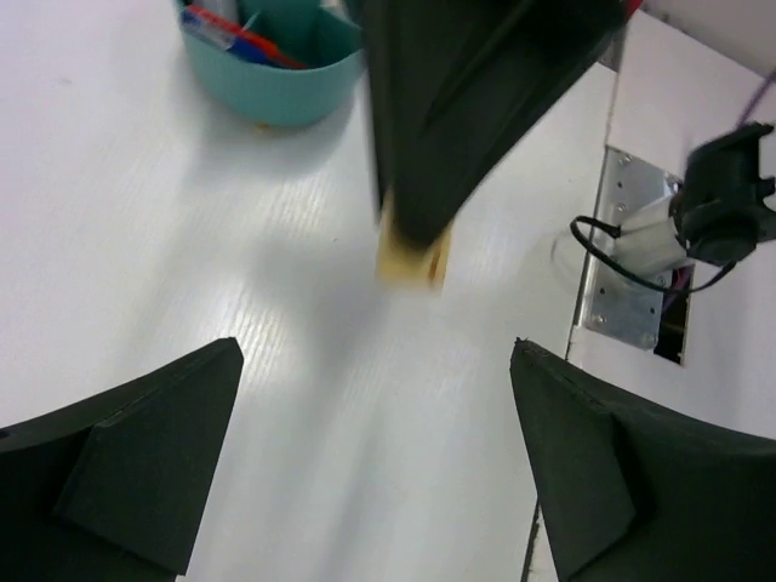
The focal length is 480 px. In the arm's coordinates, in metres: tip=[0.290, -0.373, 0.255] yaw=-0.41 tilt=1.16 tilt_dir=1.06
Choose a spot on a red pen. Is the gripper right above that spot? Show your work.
Red pen: at (232, 27)
Going straight down, the gripper lands at: (313, 395)
Error right in the picture ≈ -0.069 m
Error up in the picture ≈ 0.220 m
Picture right, in the arm's axes = (cos(yaw), sin(yaw)) = (cos(-0.41), sin(-0.41)) = (0.917, -0.399)
Picture up, in the arm's axes = (-sin(yaw), cos(yaw)) = (0.399, 0.917)
Move = error right × picture right + error up × picture up = -0.069 × (0.917, -0.399) + 0.220 × (0.399, 0.917) = (0.025, 0.229) m
New position = tip + move = (0.290, -0.373) + (0.025, 0.229) = (0.315, -0.144) m
Distance to move = √(0.025² + 0.229²) = 0.230 m
Lined up (within 0.02 m)? 0.230 ≥ 0.02, so no
